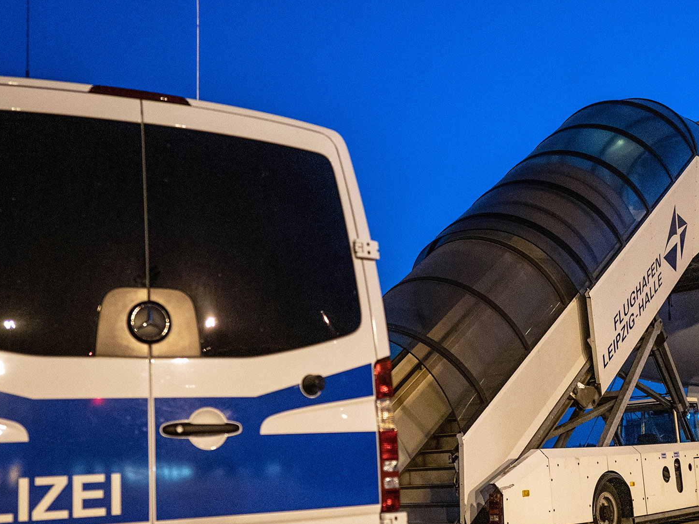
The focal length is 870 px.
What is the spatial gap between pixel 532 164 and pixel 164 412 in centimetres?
927

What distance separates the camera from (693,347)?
15.9 m

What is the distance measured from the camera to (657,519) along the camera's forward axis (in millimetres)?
9939

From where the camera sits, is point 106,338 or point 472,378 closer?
point 106,338

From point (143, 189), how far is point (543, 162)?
29.6 ft

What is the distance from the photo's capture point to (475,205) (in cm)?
1100

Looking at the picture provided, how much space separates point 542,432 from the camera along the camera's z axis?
9.20 meters

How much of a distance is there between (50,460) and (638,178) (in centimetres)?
961

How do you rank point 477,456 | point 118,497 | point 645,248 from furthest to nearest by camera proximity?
1. point 645,248
2. point 477,456
3. point 118,497

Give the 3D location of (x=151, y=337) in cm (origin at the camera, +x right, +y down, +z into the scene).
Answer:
(-63, 25, 281)

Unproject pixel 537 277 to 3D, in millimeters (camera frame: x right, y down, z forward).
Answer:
(2076, 171, 9454)

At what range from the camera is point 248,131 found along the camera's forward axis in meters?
3.28

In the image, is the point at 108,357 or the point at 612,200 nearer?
the point at 108,357

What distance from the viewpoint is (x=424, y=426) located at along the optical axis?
8697mm

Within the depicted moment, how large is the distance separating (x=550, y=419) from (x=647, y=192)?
345 centimetres

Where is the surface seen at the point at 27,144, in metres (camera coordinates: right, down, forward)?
(-1.03, -0.37, 2.90)

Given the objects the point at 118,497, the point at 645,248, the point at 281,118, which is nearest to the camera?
the point at 118,497

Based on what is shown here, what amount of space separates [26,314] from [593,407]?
8418 mm

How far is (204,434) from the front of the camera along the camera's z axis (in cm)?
280

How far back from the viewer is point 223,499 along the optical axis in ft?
9.11

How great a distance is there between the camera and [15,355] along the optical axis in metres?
2.63

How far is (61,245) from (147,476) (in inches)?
30.4

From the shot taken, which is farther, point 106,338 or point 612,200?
point 612,200
